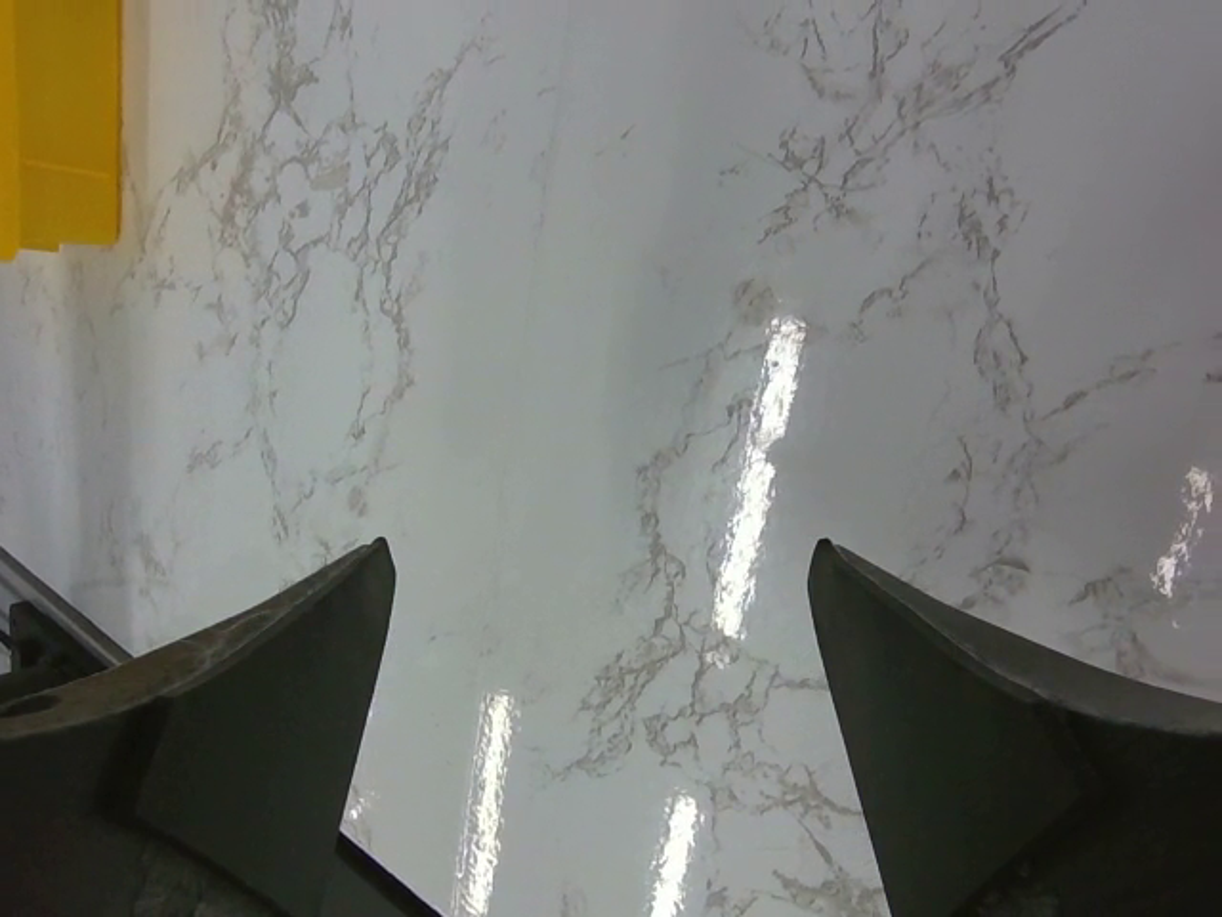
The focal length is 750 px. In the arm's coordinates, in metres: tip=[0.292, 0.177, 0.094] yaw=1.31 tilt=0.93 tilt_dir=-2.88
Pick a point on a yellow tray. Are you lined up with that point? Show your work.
Yellow tray: at (58, 42)
Where the gripper would land if it went straight down: (758, 507)
Gap right in the picture ≈ -0.343 m
Gap up in the picture ≈ 0.200 m
Picture right, in the arm's axes = (cos(yaw), sin(yaw)) = (cos(1.31), sin(1.31)) = (0.258, 0.966)
Picture up, in the arm's axes = (-sin(yaw), cos(yaw)) = (-0.966, 0.258)
Move = gap right * picture right + gap up * picture up = -0.343 * (0.258, 0.966) + 0.200 * (-0.966, 0.258) = (-0.282, -0.280) m
Target = tip + move = (0.292, 0.177) + (-0.282, -0.280) = (0.010, -0.103) m
Distance to move = sqrt((-0.282)^2 + (-0.280)^2) = 0.397 m
Lined up (within 0.02 m)? 0.397 >= 0.02, so no
